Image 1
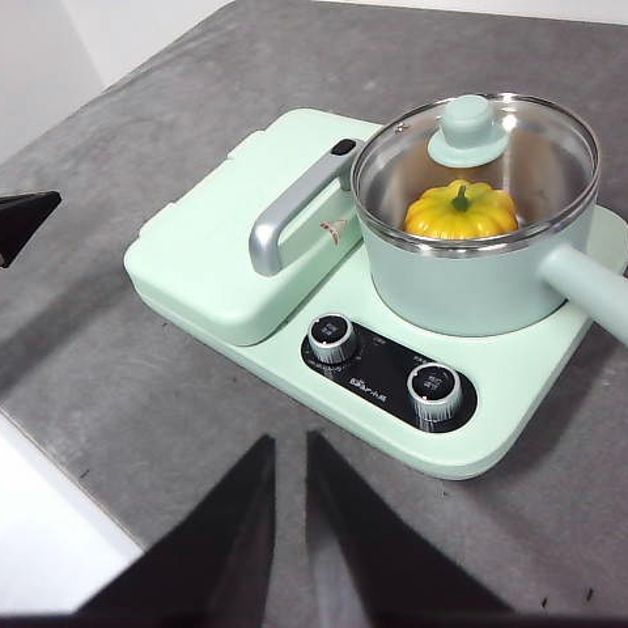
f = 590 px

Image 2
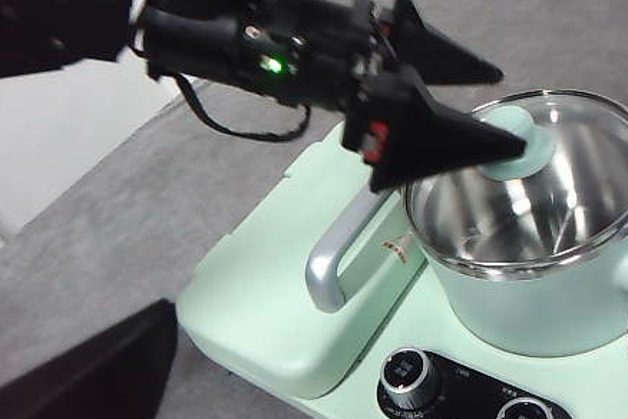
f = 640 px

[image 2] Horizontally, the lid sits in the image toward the right.
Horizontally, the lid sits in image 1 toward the right.
